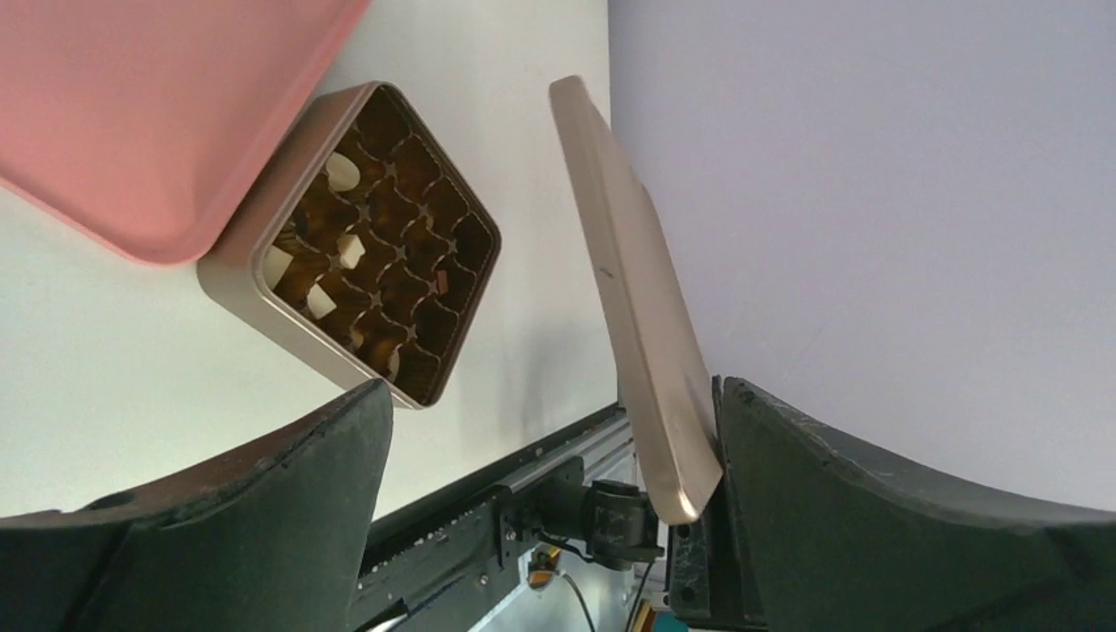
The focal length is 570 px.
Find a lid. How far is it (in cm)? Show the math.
Pixel: (661, 365)
Opposite edges: (596, 109), (698, 517)
Size in pixels = sqrt((698 - 596)**2 + (517 - 109)**2) = 421 px
Actual size ~ 16.6 cm
Distance from the camera = focal length * actual size / size in pixels = 570 * 16.6 / 421 = 22.5 cm
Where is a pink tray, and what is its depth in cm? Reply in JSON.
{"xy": [157, 91], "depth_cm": 31.7}
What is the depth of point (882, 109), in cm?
75.4
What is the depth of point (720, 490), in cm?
30.8
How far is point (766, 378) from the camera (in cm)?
85.7
